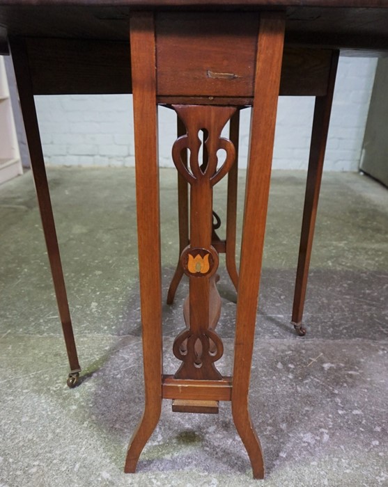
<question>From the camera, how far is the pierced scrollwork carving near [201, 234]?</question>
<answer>90.7 cm from the camera.</answer>
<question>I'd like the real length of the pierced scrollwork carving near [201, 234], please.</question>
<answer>I'd guess 42.3 cm.</answer>
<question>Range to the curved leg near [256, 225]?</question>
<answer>87.8 cm from the camera.</answer>
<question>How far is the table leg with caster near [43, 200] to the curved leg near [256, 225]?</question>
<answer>About 45.9 cm, straight-line.</answer>
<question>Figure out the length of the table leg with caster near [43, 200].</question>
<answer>Looks like 66.1 cm.</answer>
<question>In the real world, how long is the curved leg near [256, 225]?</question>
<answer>Somewhere around 67.7 cm.</answer>
